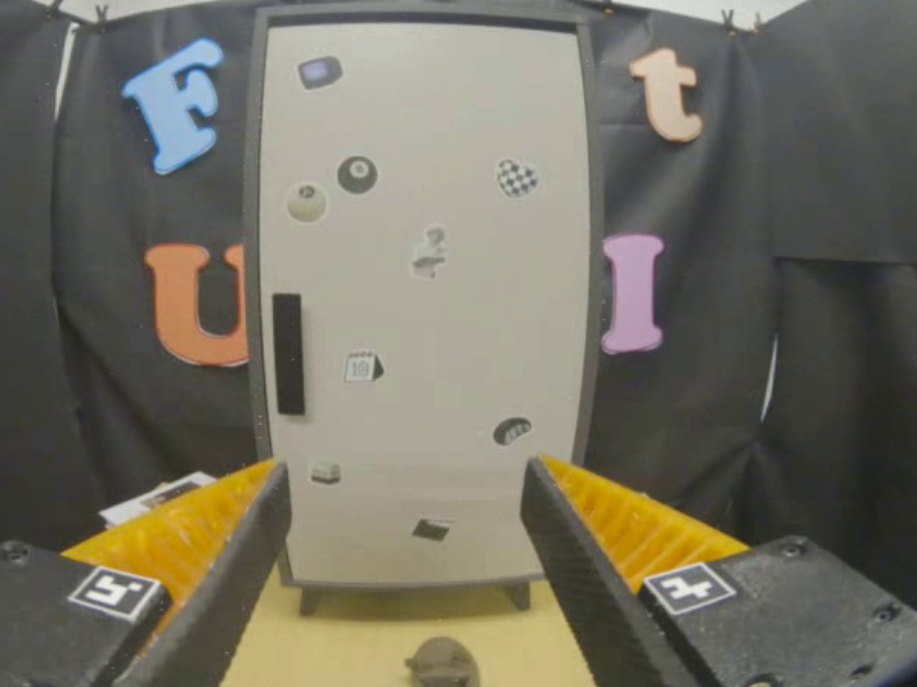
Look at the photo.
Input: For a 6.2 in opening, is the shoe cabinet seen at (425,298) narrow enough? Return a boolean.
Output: False
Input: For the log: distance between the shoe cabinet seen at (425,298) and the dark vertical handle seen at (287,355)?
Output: Approx. 6.4 in
